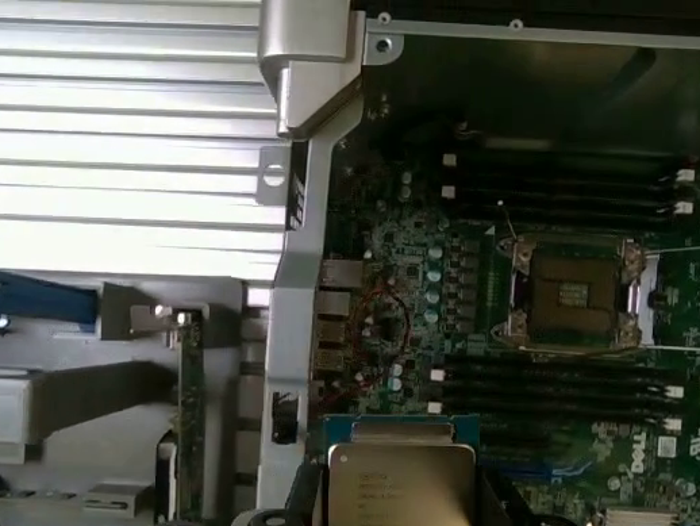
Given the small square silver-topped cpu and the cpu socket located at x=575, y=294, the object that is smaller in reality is the small square silver-topped cpu.
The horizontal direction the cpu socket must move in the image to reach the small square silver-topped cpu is left.
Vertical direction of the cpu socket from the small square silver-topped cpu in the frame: up
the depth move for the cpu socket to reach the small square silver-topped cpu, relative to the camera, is closer
